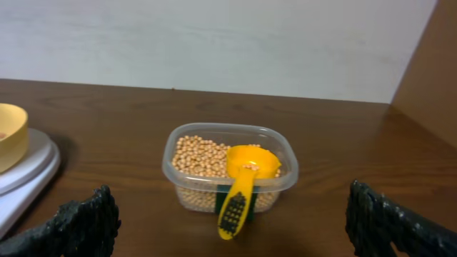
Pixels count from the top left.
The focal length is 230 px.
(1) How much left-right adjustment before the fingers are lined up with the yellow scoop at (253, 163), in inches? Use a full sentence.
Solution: Measured sideways from the fingers, the position of the yellow scoop at (253, 163) is 1.4 in right.
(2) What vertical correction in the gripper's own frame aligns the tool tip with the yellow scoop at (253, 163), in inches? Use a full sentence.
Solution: The up/down move of the end effector in its own frame that lines it up with the yellow scoop at (253, 163) is 4.0 in down.
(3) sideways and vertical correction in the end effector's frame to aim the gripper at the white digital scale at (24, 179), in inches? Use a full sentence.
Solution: To center the white digital scale at (24, 179) on the tool axis, the gripper moves 9.2 in left and 3.7 in down.
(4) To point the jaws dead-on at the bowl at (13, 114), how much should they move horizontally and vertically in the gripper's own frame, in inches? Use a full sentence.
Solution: To line the gripper up with the bowl at (13, 114) in its own frame, it should move 10.9 in left and 1.5 in down.
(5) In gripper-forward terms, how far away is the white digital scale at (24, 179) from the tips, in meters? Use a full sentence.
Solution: Only counting the approach direction, the white digital scale at (24, 179) is forward of the fingertip plane by 0.143 m.
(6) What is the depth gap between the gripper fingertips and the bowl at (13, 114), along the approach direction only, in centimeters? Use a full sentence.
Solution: Counting only the direction the gripper points, the bowl at (13, 114) is ahead of the jaw tips by 20.3 cm.
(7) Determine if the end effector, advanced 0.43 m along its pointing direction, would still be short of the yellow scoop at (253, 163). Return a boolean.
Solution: false
